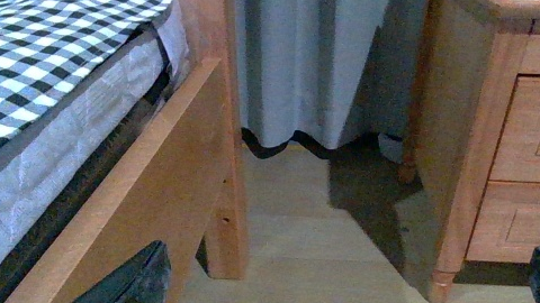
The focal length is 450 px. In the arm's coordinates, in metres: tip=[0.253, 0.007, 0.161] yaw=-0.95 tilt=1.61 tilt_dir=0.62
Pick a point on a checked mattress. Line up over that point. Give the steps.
Checked mattress: at (38, 48)
Going straight down, the gripper lands: below the picture
Error right in the picture: about -0.185 m
Error up in the picture: about 0.219 m
Picture right, in the arm's axes = (cos(yaw), sin(yaw)) = (cos(-0.95), sin(-0.95)) = (0.582, -0.813)
Picture up, in the arm's axes = (-sin(yaw), cos(yaw)) = (0.813, 0.582)
Move = error right * picture right + error up * picture up = -0.185 * (0.582, -0.813) + 0.219 * (0.813, 0.582) = (0.070, 0.278) m
New position = tip + move = (0.253, 0.007) + (0.070, 0.278) = (0.323, 0.285) m
Length of the move = sqrt(0.070^2 + 0.278^2) = 0.287 m
Lined up before moving (within 0.02 m)? 0.287 >= 0.02, so no
